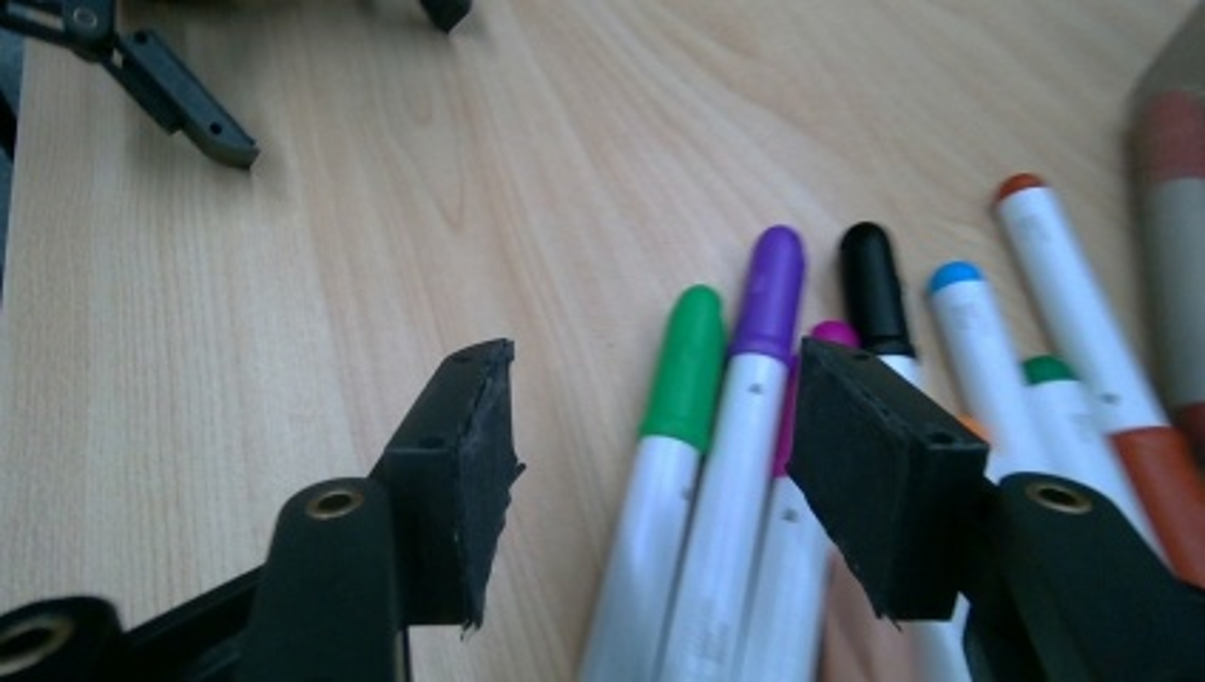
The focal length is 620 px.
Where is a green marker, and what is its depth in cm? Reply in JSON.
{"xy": [686, 365], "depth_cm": 15.5}
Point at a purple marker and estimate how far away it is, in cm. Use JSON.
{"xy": [765, 305], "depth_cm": 16.4}
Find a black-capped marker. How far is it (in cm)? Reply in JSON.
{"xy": [871, 279], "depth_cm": 17.1}
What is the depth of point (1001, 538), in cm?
6.4
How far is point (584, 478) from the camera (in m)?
0.154
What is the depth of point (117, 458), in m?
0.150
